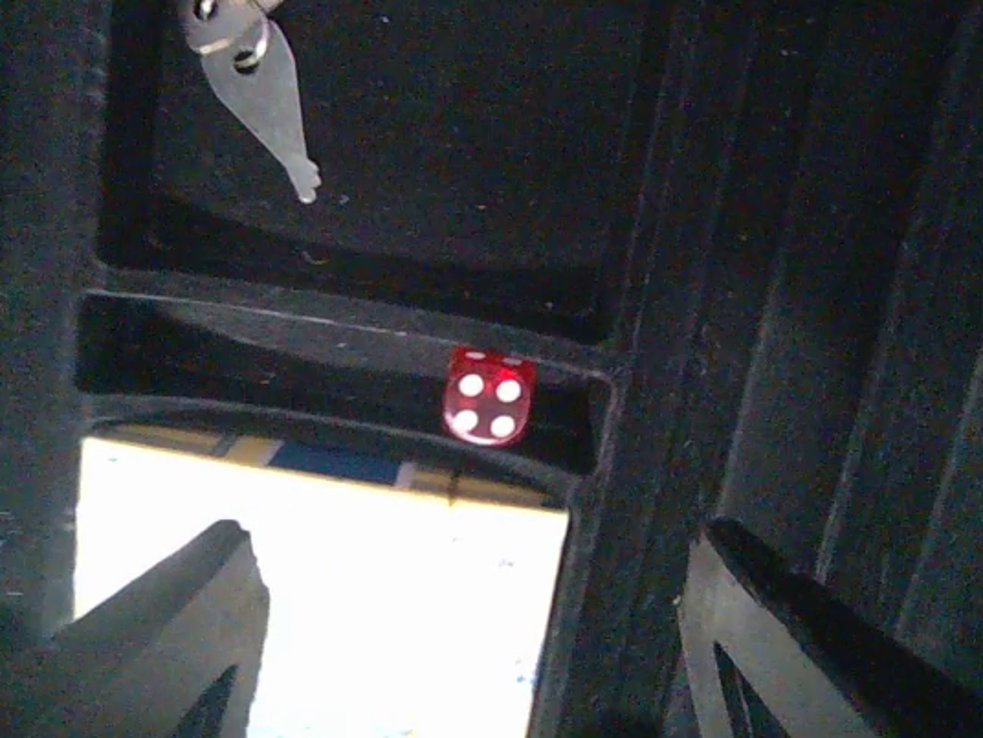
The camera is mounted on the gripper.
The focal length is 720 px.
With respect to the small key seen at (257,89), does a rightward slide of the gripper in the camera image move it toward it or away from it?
away from it

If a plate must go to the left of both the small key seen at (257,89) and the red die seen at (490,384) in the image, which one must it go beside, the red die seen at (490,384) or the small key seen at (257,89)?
the small key

